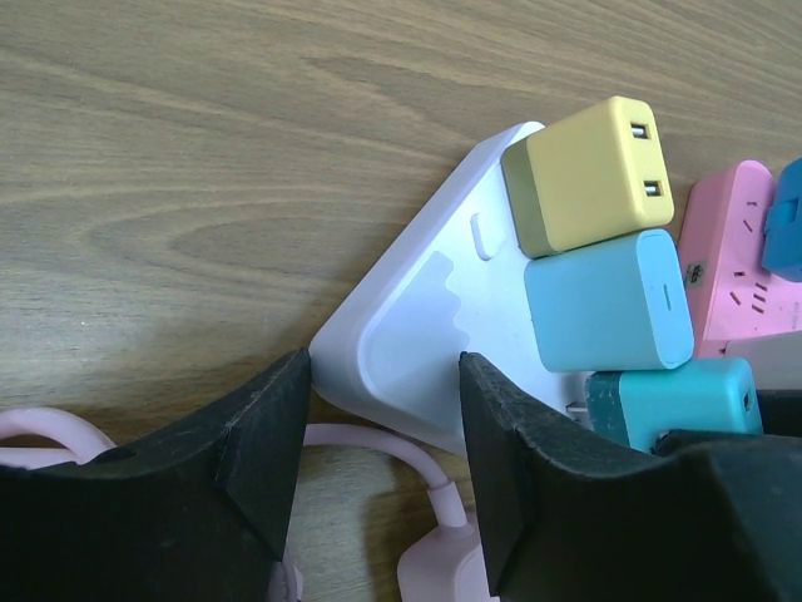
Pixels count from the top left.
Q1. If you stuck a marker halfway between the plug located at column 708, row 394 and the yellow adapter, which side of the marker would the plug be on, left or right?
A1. right

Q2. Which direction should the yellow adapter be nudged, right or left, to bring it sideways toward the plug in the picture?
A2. right

